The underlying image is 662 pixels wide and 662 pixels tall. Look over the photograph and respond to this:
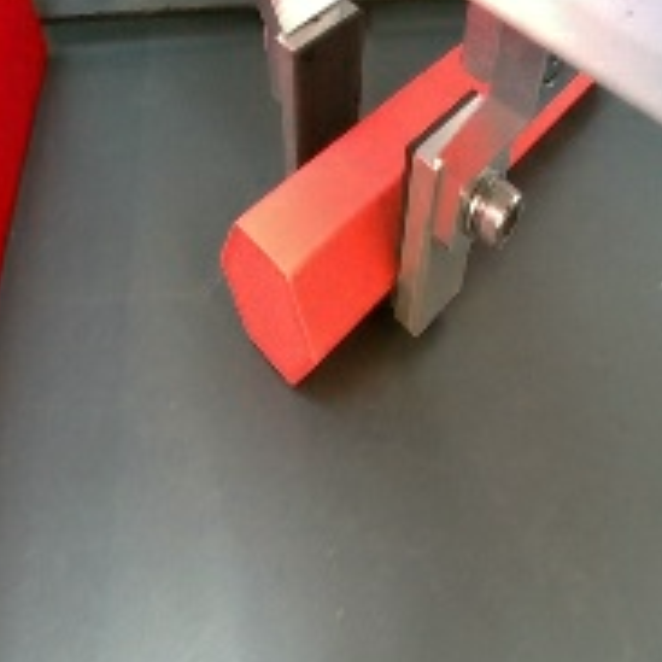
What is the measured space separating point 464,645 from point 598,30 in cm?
8.5

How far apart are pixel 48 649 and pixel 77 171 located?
11.0 cm

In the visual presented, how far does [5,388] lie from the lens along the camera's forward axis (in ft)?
0.447

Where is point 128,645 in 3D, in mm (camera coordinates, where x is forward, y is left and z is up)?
(108, 39, -46)

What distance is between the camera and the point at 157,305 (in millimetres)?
150

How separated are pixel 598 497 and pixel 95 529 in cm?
11.0

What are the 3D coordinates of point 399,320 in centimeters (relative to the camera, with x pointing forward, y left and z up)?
(14.1, -1.7, 0.2)

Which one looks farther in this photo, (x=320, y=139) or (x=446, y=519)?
(x=320, y=139)

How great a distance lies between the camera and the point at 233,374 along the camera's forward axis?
140 mm

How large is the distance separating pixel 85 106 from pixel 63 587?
0.127 m

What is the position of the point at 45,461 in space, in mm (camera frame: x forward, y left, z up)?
(127, 65, -22)

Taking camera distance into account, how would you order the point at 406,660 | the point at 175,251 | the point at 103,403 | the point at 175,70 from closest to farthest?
1. the point at 406,660
2. the point at 103,403
3. the point at 175,251
4. the point at 175,70

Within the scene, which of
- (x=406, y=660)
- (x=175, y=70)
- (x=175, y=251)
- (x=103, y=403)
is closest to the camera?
(x=406, y=660)

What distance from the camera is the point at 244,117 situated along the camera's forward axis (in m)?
0.190

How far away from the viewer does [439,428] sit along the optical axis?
0.133m

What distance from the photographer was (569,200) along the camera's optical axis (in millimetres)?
173

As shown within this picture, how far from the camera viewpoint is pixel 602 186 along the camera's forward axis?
0.579 ft

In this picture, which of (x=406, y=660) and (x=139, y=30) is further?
(x=139, y=30)

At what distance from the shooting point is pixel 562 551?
11.9 cm

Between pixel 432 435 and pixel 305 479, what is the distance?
0.031m

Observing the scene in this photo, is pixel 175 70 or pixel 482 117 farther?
pixel 175 70

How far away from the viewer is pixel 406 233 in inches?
5.01

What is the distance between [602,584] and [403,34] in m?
0.162
